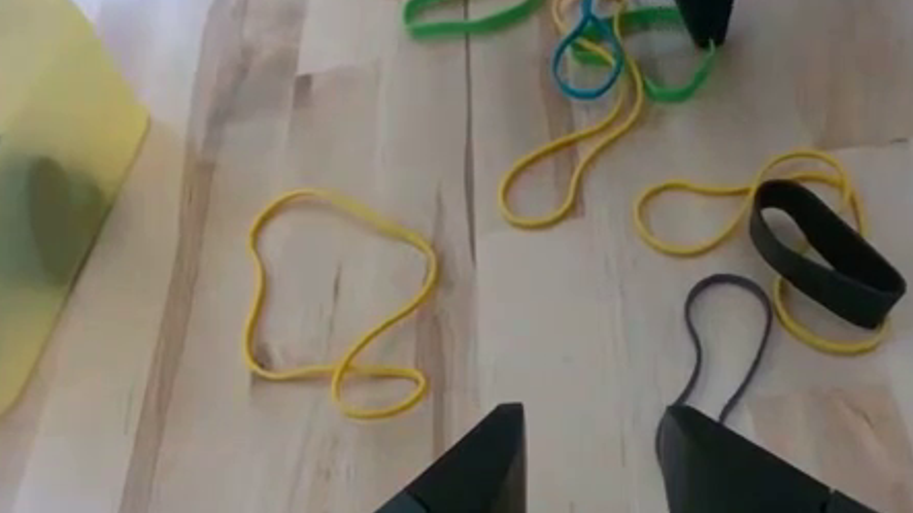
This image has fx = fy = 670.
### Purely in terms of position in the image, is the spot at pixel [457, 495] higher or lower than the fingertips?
In the image, the spot at pixel [457, 495] appears lower than the fingertips.

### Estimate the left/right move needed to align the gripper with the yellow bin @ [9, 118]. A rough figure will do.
Probably 8 inches left.

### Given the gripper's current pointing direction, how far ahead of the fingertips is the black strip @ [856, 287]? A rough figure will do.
Around 4 inches to go.

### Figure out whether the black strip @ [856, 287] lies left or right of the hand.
For the black strip @ [856, 287], it's right.

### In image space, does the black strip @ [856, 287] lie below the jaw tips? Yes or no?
No.

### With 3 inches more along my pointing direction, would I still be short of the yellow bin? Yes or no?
Yes

